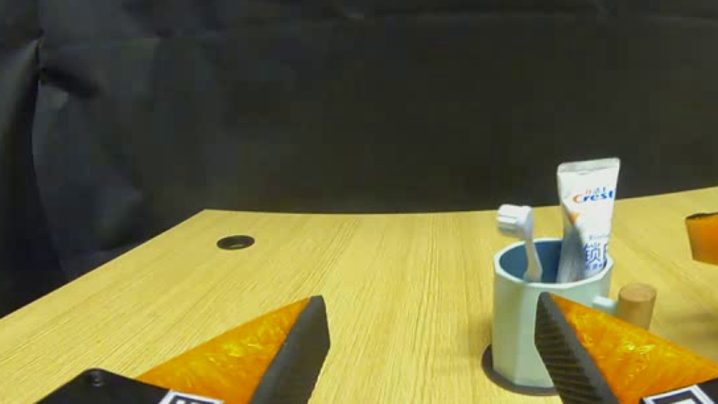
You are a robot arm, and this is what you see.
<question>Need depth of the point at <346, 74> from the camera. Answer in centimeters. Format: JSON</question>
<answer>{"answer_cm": 52.4}</answer>
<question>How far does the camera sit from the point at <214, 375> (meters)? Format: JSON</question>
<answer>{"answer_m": 0.101}</answer>
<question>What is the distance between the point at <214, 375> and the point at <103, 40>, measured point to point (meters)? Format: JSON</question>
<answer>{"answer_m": 0.615}</answer>
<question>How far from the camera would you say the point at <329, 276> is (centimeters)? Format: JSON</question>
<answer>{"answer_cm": 46.4}</answer>
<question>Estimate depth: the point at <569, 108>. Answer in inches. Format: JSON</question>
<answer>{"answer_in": 19.8}</answer>
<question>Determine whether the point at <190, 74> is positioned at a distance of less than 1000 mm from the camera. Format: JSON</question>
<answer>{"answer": true}</answer>
